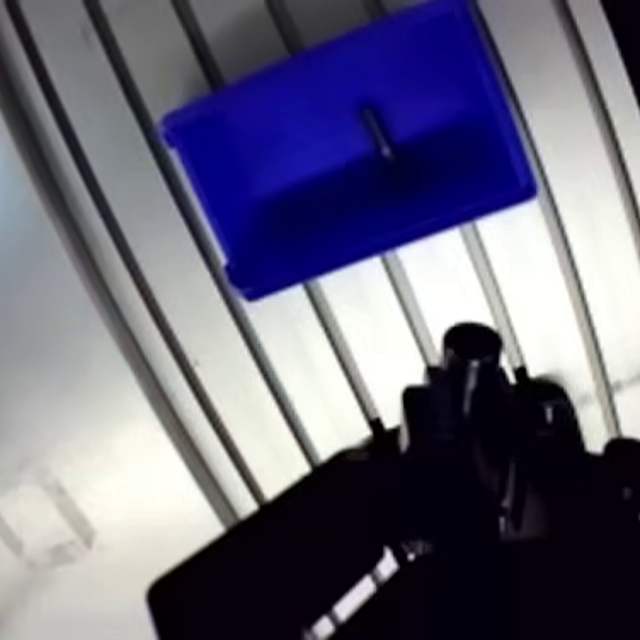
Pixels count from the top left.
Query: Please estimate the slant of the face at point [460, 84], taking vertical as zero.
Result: 87 deg
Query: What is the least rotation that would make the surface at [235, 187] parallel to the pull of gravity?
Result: 31 deg
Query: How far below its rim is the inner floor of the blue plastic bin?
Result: 6.9 centimeters
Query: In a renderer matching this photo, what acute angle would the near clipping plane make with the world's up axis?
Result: 69 deg
